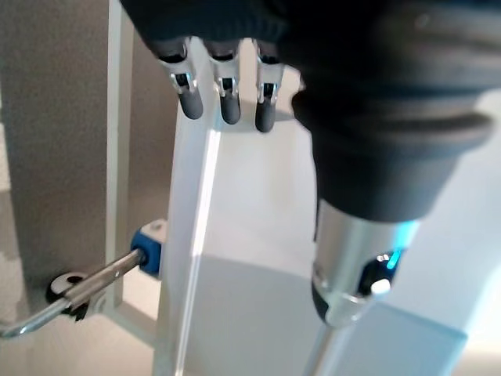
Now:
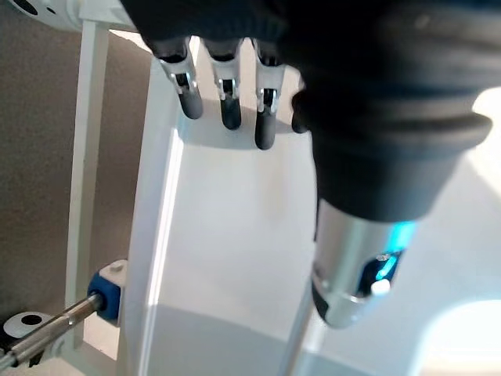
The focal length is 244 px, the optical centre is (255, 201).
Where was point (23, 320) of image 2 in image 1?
[67, 280]
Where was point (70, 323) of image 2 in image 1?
[116, 274]
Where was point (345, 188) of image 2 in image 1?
on the gripper
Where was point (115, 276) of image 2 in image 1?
[155, 233]
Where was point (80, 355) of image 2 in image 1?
[120, 313]
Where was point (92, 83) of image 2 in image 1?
[123, 48]
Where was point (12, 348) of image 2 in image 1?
[65, 294]
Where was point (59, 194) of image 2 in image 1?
[95, 164]
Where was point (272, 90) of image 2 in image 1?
moved
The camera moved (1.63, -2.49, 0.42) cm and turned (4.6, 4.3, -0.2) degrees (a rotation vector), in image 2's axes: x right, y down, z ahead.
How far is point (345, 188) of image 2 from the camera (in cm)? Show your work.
Match in image 1: it moves with the camera, so can't triangulate
Depth ~ 6.4 cm
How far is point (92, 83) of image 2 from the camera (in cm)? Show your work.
Match in image 1: (123, 48)
Lens distortion: small
Without the rotation = (123, 48) rotated by (-4.6, -4.3, 0.2) degrees = (106, 68)
Disparity in y = 68 - 83 = -15 px
Pixels from centre = 68 - 201 = -133 px
Depth = (focal length * move down - pixels from centre * move ahead) / disparity = (244 * (-2.49) - (-133) * 0.42) / (-15) = (-607.56 - (-55.86)) / (-15) = -551.7 / (-15) = 36.8 cm
